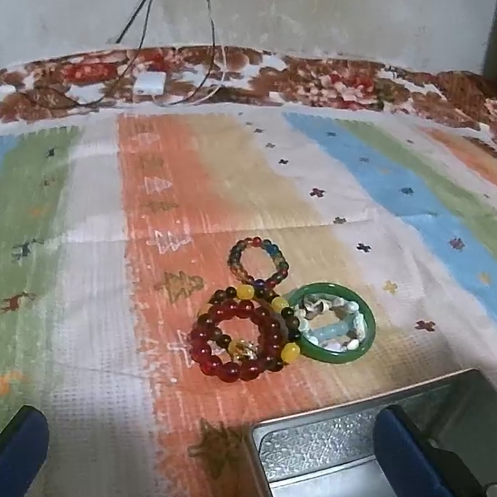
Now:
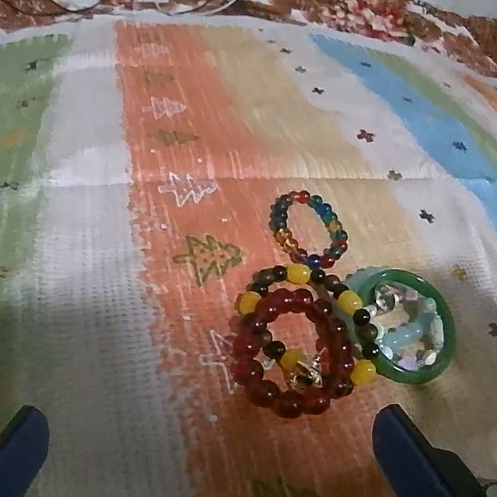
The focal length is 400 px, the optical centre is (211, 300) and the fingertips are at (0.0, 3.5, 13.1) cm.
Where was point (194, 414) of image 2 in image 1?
[160, 376]
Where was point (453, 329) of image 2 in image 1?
[373, 323]
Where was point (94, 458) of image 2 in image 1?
[88, 406]
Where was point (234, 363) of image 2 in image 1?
[192, 348]
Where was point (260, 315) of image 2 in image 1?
[211, 316]
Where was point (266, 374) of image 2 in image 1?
[214, 352]
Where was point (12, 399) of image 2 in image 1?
[35, 373]
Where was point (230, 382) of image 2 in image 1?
[188, 360]
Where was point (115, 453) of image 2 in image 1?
[103, 403]
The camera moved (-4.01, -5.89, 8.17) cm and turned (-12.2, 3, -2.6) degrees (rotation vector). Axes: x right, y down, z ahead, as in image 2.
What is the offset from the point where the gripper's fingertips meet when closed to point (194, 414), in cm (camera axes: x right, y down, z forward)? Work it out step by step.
Match in image 1: (160, 376)
Lens distortion: small
With the camera's turn undone = (160, 376) rotated by (12.2, -3, 2.6) degrees = (138, 287)
Parallax in y = 287 − 414 = -127 px
Pixels from centre = 287 − 300 = -13 px
Depth = (focal length × move down − pixels from centre × move ahead) / parallax = (400 × (-5.89) − (-13) × 8.17) / (-127) = (-2356 − (-106.21)) / (-127) = -2249.79 / (-127) = 17.7 cm
Right of the camera ≈ -0.8 cm
Down from the camera ≈ 5.2 cm
Offset = (right, down, depth) − fingertips = (-0.8, 5.2, 17.7) − (0.0, 3.5, 13.1) = (-0.8, 1.7, 4.6) cm
Between the fingers? no
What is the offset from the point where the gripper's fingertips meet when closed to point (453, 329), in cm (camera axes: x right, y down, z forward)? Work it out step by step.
Match in image 1: (373, 323)
Lens distortion: too large to triangulate
Estimated depth ≈ 22.1 cm
Right of the camera ≈ 15.4 cm
Down from the camera ≈ 1.8 cm
Offset = (right, down, depth) − fingertips = (15.4, 1.8, 22.1) − (0.0, 3.5, 13.1) = (15.4, -1.7, 9.0) cm
Between the fingers? no
